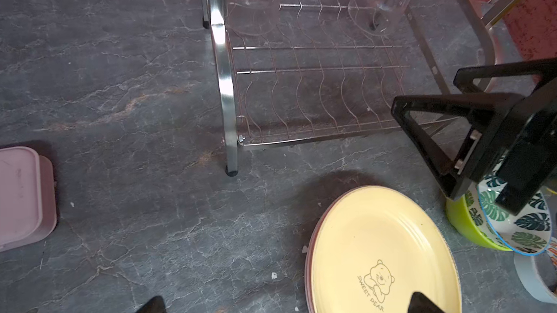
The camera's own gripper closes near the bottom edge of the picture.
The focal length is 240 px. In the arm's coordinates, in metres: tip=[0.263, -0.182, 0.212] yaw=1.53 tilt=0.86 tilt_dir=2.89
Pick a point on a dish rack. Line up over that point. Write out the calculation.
Dish rack: at (310, 81)
Going straight down, the gripper lands at: (242, 285)
Gap right in the picture ≈ 0.092 m
Gap up in the picture ≈ 0.284 m
Picture right, in the arm's axes = (cos(yaw), sin(yaw)) = (cos(1.53), sin(1.53)) = (0.041, 0.999)
Picture up, in the arm's axes = (-sin(yaw), cos(yaw)) = (-0.999, 0.041)
Move = gap right · picture right + gap up · picture up = 0.092 · (0.041, 0.999) + 0.284 · (-0.999, 0.041) = (-0.280, 0.104) m
New position = tip + move = (0.263, -0.182) + (-0.280, 0.104) = (-0.017, -0.078) m
Distance to move = √((-0.280)² + 0.104²) = 0.299 m
Already lined up (within 0.02 m)? 0.299 ≥ 0.02, so no
